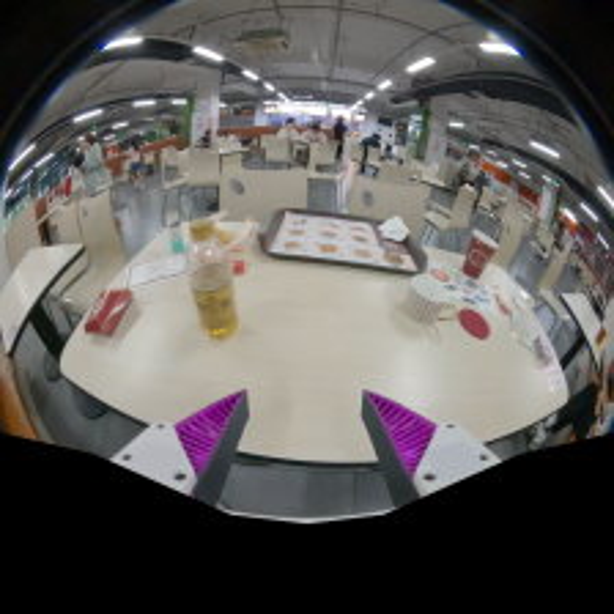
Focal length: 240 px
sensor-to-dark tray seen at (341, 242) distance - 23 inches
depth at the small red cup seen at (481, 253) - 20 inches
depth of the red packet seen at (108, 313) - 12 inches
